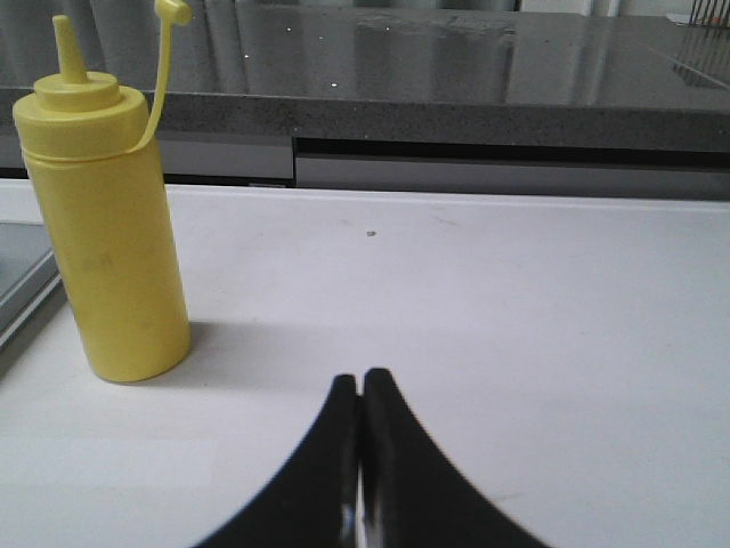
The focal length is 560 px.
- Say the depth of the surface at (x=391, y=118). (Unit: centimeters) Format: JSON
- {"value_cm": 53.3}
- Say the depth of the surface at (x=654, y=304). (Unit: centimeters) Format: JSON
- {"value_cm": 42.3}
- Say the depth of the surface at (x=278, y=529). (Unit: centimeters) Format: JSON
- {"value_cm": 6.4}
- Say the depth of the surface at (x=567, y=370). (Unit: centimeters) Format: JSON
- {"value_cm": 36.0}
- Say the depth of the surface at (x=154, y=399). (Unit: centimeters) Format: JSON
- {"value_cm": 33.2}
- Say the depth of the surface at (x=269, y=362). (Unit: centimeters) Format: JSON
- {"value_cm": 36.2}
